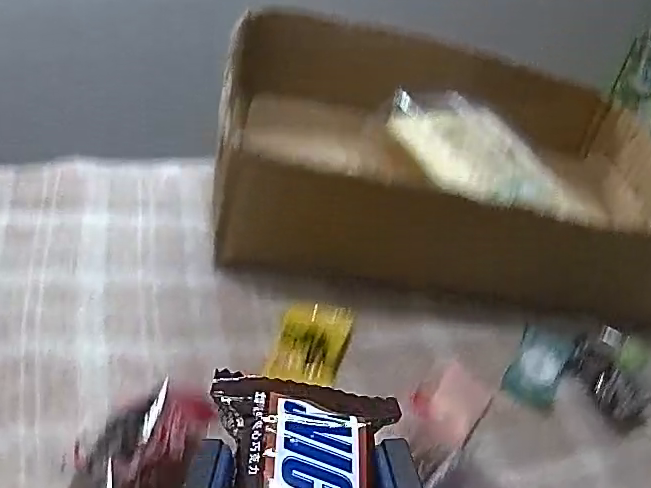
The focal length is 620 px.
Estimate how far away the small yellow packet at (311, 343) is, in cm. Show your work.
Actual size ≈ 2.7 cm
Endpoints: (279, 333), (344, 354)
Size in the image = √((344 - 279)² + (354 - 333)²) = 68 px
Depth = focal length · actual size / size in the image = 620 · 2.7 / 68 = 24.6 cm
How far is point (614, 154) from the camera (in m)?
0.374
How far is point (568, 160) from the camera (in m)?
0.408
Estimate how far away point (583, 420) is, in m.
0.251
